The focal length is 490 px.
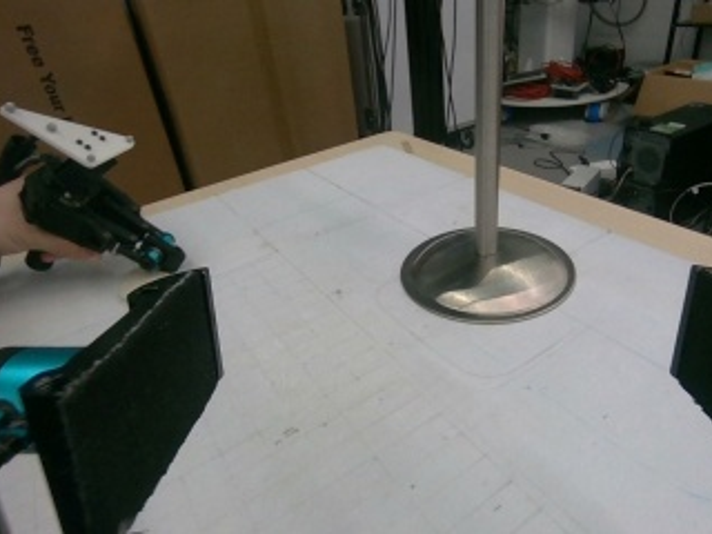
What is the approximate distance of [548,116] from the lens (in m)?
2.907

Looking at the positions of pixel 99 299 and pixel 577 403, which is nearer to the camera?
pixel 577 403

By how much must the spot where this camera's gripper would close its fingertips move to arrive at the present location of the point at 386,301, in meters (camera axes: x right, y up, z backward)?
(0.008, -0.022, -0.282)

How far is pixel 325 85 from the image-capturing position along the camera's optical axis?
1931 millimetres

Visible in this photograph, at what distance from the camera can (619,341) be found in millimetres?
315

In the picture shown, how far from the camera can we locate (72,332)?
0.420 m

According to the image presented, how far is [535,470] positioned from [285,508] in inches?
5.14

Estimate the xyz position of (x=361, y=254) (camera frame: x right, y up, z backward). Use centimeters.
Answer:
(0.6, 1.2, -46.2)

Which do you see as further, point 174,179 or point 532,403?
point 174,179

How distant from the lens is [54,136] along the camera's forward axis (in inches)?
15.62

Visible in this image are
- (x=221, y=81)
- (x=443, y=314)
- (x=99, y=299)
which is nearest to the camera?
(x=443, y=314)

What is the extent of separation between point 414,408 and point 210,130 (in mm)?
1665

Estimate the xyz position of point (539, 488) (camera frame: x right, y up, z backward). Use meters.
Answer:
(0.093, -0.112, -0.237)

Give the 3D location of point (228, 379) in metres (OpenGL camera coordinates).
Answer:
(-0.088, -0.078, -0.342)

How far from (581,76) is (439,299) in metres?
3.105

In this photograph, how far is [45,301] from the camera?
1.548 feet

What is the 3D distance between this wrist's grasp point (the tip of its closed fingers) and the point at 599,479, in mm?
192

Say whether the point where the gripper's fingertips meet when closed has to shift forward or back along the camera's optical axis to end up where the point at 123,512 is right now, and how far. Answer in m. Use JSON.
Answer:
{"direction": "back", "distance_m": 0.047}

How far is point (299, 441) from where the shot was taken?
0.286 meters

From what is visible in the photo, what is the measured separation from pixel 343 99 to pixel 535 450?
1.911 m

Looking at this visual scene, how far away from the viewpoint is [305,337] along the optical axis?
0.369 m

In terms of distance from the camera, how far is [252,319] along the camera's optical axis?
0.398 m

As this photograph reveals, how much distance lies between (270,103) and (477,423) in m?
1.756

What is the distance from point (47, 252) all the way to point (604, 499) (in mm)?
474

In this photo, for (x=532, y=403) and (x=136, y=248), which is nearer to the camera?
(x=532, y=403)

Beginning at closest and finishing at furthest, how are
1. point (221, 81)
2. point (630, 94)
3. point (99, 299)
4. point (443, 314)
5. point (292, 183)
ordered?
1. point (443, 314)
2. point (99, 299)
3. point (292, 183)
4. point (221, 81)
5. point (630, 94)

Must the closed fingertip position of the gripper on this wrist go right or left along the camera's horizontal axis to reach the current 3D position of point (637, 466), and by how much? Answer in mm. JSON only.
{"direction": "right", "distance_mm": 128}
